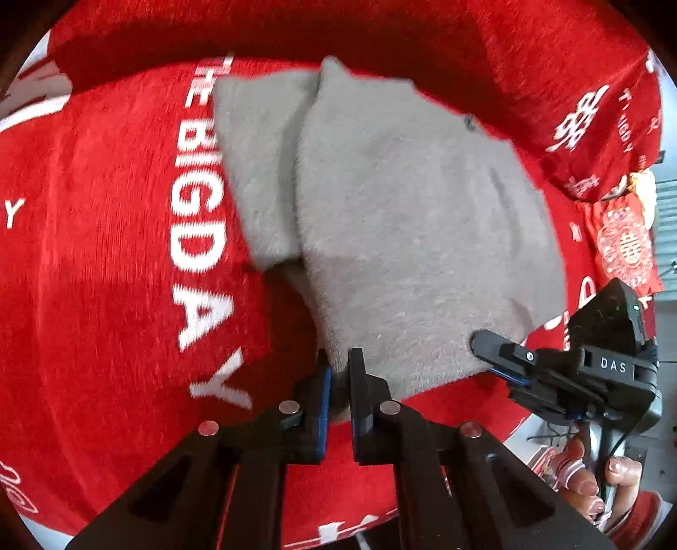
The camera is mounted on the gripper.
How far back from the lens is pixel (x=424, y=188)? 0.188 m
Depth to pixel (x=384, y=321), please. 0.150 m
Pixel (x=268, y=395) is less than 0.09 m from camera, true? no
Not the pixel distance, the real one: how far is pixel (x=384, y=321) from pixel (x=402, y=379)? 0.037 m
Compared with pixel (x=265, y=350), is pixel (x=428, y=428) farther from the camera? no
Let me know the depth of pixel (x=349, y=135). 0.172 m
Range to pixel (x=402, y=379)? 0.146 m
